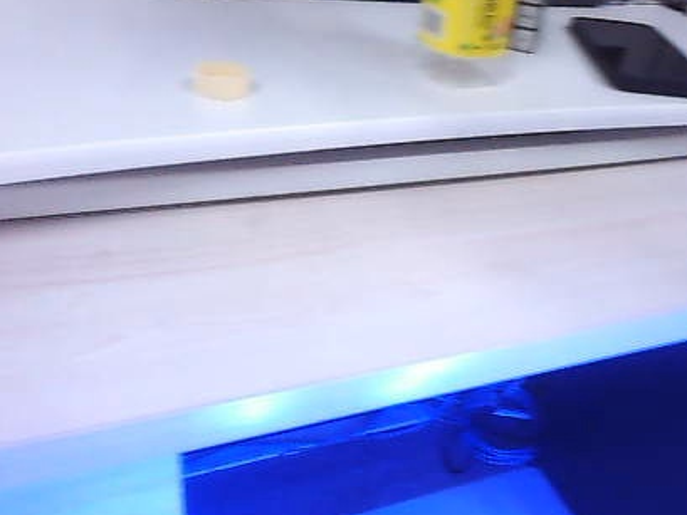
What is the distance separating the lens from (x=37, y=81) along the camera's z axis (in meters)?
0.48

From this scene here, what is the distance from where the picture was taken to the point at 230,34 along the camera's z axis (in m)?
0.58

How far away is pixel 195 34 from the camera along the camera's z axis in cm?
57.6

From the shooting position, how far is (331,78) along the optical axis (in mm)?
531

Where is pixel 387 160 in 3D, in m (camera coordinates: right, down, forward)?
(0.029, -0.065, 0.508)

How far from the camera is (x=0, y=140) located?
0.41 metres

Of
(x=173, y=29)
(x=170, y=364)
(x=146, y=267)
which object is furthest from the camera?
(x=173, y=29)

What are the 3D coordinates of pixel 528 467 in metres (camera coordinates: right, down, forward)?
(0.319, 0.364, 1.299)

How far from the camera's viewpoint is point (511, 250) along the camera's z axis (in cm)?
47.3

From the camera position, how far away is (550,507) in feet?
4.04

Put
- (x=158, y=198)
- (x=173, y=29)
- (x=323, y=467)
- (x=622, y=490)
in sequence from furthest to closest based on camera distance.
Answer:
(x=323, y=467), (x=622, y=490), (x=173, y=29), (x=158, y=198)

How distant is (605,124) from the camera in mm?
539

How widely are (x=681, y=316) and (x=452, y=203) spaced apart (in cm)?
16.6

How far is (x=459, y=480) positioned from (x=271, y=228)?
3.010ft

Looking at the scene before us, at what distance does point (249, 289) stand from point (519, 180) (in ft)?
0.79

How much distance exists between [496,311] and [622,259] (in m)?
0.11

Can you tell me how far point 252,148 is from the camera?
0.45 meters

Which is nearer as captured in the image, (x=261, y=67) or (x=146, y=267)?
(x=146, y=267)

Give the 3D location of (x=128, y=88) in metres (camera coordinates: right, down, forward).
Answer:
(-0.129, -0.103, 0.481)

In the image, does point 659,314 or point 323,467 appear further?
point 323,467

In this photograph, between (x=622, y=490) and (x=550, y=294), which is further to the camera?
(x=622, y=490)

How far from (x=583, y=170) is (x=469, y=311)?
0.22 m

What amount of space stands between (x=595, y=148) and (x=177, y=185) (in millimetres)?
308
